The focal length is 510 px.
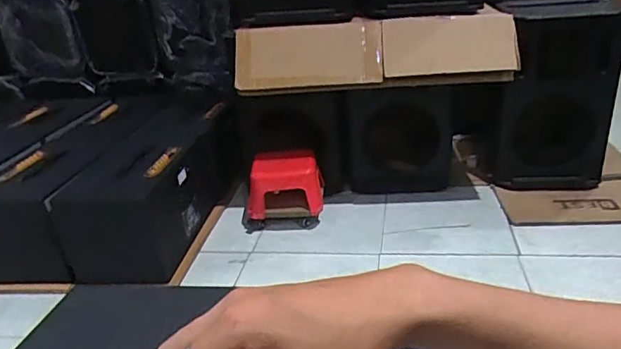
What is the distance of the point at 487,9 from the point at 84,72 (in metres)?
1.82

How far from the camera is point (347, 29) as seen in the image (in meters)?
1.57

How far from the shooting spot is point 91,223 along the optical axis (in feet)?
4.72

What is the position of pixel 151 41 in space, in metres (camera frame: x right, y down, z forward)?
(-0.720, -0.603, 2.384)

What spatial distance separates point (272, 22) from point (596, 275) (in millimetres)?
1261

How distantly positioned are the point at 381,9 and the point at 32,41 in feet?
5.61

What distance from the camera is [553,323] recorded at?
29.3cm

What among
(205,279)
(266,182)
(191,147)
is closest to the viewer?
(205,279)

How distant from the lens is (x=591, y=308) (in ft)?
1.02

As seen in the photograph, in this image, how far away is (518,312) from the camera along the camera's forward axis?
0.29m

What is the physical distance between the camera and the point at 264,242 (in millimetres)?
1650

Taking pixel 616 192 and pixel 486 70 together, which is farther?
pixel 616 192

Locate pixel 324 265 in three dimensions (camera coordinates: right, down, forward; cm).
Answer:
(4.4, 27.1, 150.6)

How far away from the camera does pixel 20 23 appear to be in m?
2.39

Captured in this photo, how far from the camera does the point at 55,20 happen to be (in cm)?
232.8

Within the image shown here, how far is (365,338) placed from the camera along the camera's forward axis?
26.1 centimetres

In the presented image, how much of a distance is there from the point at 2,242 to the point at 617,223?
192.9cm

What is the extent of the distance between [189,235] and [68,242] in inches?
13.05

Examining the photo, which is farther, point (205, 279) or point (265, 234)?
point (265, 234)

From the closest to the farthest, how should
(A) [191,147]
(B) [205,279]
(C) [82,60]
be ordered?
(B) [205,279], (A) [191,147], (C) [82,60]

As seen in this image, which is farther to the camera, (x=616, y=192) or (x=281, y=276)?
(x=616, y=192)

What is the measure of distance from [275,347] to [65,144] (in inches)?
64.56

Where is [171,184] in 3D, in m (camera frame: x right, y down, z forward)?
(-0.407, 0.030, 1.519)
